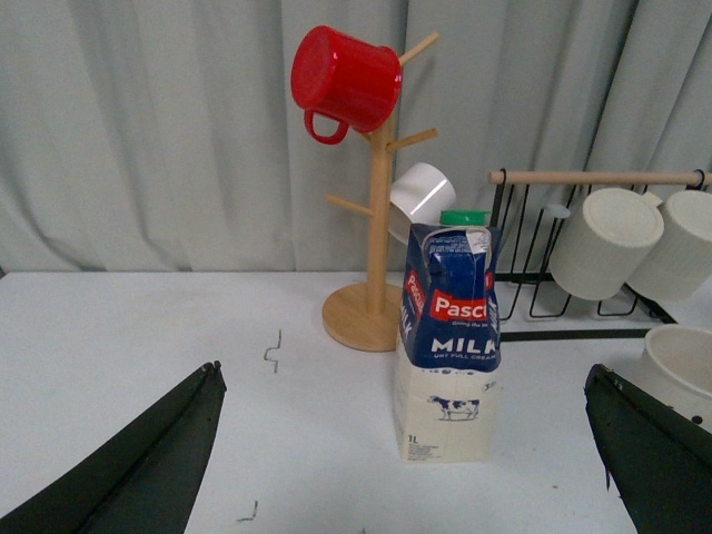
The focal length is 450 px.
Does the cup fail to be farther from the camera than the wooden mug tree?
[A] no
[B] yes
[B]
Would a sideways shift to the camera's left take the gripper away from or toward the white mug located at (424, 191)?
[A] away from
[B] toward
[A]
Would the wooden mug tree take up more of the picture if it were relocated to the cup's position?
[A] no
[B] yes
[B]
After applying np.flipud to the image, which would appear lower, the white mug or the cup?
[A] the cup
[B] the white mug
[A]
